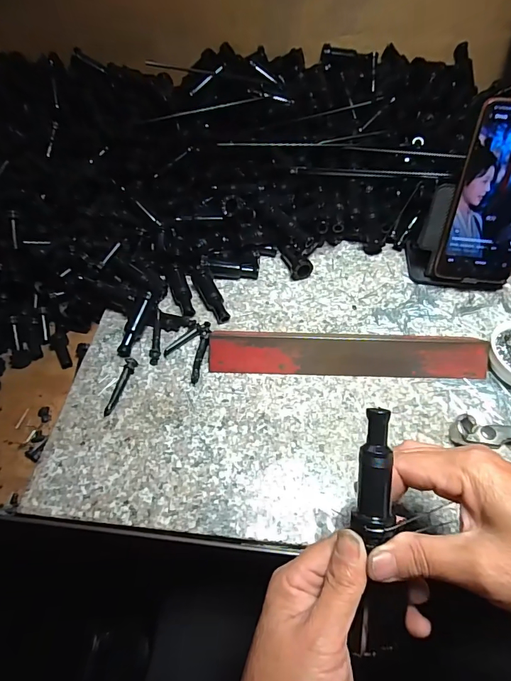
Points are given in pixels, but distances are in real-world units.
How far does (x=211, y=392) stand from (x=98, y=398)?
0.342ft

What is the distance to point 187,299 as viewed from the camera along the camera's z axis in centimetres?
42.8

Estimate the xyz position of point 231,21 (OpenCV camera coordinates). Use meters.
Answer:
(-0.034, -0.443, 0.553)

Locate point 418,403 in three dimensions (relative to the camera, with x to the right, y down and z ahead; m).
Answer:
(0.148, 0.057, 0.362)

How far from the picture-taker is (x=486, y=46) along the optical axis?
530 millimetres

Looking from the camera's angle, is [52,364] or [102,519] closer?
[102,519]

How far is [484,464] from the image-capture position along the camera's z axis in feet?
0.654

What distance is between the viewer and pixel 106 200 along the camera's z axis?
1.559ft

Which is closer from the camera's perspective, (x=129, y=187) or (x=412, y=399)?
(x=412, y=399)

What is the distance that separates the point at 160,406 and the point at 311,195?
304 mm

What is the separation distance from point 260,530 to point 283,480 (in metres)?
0.041

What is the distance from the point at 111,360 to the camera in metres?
0.392

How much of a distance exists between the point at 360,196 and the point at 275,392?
0.260m

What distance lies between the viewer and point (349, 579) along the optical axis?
0.208m

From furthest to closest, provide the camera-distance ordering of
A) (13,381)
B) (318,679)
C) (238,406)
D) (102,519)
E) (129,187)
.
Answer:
(129,187) > (13,381) > (238,406) > (102,519) > (318,679)

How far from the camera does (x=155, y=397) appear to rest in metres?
0.365

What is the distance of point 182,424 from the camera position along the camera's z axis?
1.146ft

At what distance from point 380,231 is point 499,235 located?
0.125 m

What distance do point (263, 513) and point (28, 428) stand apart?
0.238 metres

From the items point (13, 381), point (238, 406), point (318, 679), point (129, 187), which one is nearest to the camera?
point (318, 679)

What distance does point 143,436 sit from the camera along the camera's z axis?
343 millimetres

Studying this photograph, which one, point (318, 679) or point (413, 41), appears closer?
point (318, 679)

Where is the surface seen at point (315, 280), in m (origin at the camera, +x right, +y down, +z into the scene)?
(0.069, -0.069, 0.460)
